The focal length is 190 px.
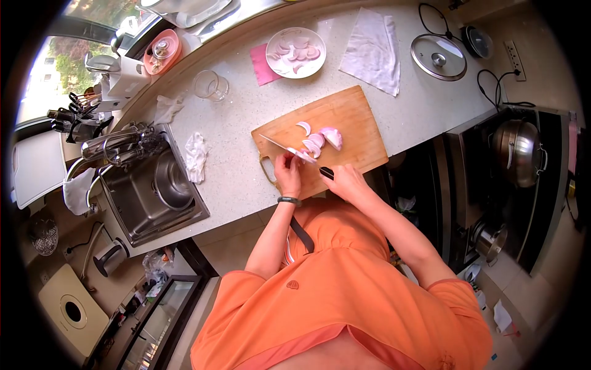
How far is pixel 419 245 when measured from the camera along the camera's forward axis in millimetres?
330

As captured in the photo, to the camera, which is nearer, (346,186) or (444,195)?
(346,186)

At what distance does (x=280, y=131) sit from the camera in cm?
53.3

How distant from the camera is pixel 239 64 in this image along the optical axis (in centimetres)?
49.9

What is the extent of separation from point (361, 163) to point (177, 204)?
780mm

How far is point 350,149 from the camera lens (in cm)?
54.9

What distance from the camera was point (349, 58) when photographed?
492mm

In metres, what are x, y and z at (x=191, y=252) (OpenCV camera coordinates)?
(-1.180, 0.799, 1.666)

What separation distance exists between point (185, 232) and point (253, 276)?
0.497 metres

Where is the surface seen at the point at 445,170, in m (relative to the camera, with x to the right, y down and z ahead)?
(0.595, -0.030, 0.615)

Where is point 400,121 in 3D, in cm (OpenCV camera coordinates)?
(32.5, -18.5, 54.4)

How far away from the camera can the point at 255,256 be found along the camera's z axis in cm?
40.7

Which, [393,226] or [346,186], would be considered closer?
[393,226]

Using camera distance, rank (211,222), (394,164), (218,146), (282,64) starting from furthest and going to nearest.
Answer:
(394,164)
(211,222)
(218,146)
(282,64)

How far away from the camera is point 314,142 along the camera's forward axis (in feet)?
1.750

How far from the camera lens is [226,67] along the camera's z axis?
0.504 metres

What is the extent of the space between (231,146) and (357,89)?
1.388ft

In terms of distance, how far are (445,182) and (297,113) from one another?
676 mm

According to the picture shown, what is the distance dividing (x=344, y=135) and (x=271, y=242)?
0.356 m

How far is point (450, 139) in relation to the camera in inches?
20.76

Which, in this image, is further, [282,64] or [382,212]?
[282,64]

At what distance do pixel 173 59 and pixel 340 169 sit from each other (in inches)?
23.42

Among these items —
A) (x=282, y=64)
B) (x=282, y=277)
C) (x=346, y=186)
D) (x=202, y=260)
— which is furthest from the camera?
(x=202, y=260)
